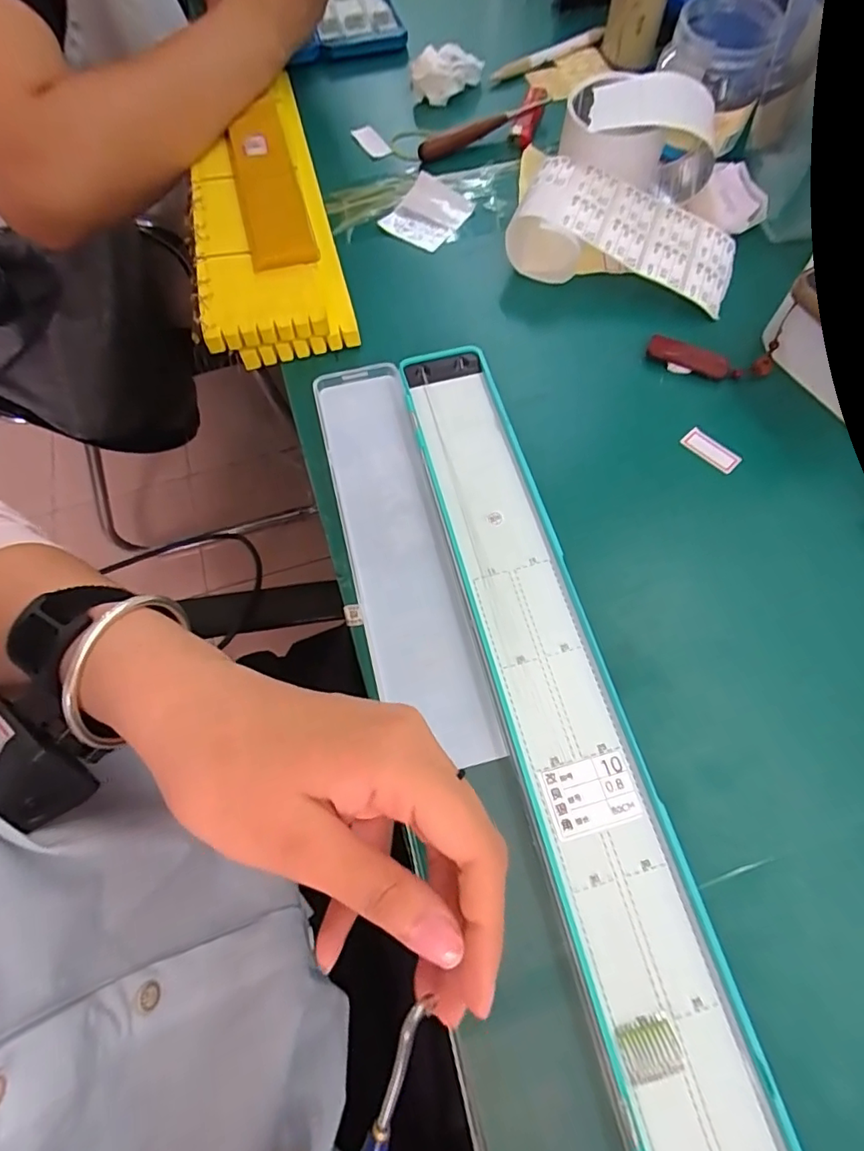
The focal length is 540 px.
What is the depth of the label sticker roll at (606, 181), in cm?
38.6
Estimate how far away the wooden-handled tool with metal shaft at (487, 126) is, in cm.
46.9
